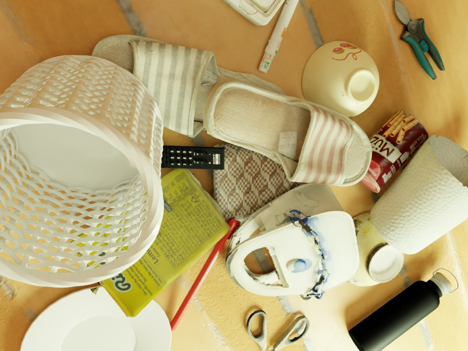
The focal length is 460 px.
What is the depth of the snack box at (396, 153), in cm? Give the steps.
Opposite edges: (417, 119), (360, 182)
True size parallel to the image plane: about 13.6 cm
Size in the image = sqrt((417 - 360)^2 + (182 - 119)^2) = 85 px
Depth = focal length * true size / size in the image = 460 * 13.6 / 85 = 73.6 cm
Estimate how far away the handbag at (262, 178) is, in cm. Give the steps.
Opposite edges: (213, 183), (301, 183)
True size parallel to the image plane: about 13.3 cm
Size in the image = 301 - 213 = 88 px
Depth = focal length * true size / size in the image = 460 * 13.3 / 88 = 69.5 cm
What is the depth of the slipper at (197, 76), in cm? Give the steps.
Opposite edges: (92, 53), (283, 93)
True size parallel to the image plane: about 25.8 cm
Size in the image = sqrt((283 - 92)^2 + (93 - 53)^2) = 195 px
Depth = focal length * true size / size in the image = 460 * 25.8 / 195 = 60.9 cm
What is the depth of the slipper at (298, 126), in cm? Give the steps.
Opposite edges: (204, 110), (369, 164)
True size parallel to the image plane: about 23.6 cm
Size in the image = sqrt((369 - 204)^2 + (164 - 110)^2) = 174 px
Depth = focal length * true size / size in the image = 460 * 23.6 / 174 = 62.4 cm
